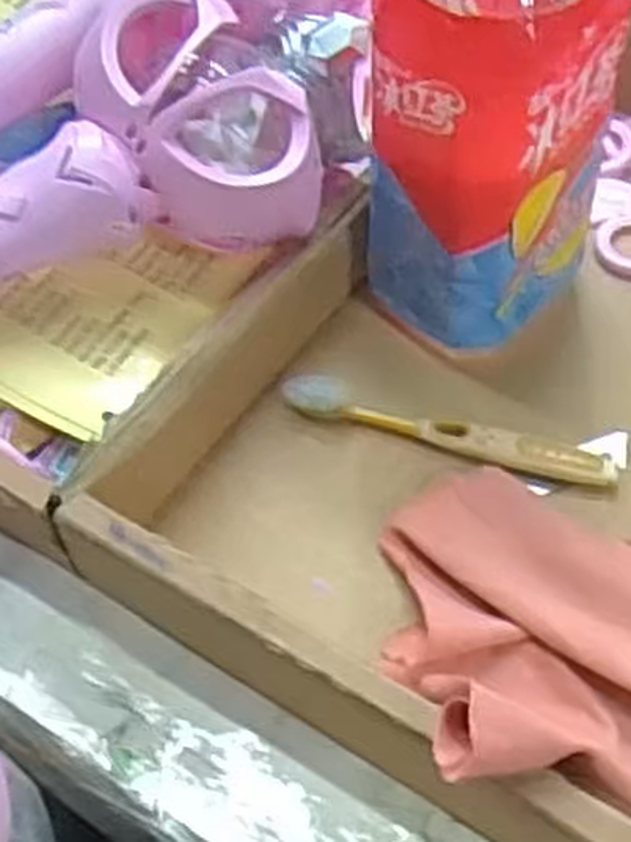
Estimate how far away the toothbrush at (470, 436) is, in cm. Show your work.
Edges: (280, 387), (620, 478)
True span parallel to the image plane: about 14.3 cm
Span in the image = sqrt((620 - 280)^2 + (478 - 387)^2) = 352 px
Focal length: about 1170 px
Depth = focal length * true span / span in the image = 1170 * 14.3 / 352 = 47.5 cm
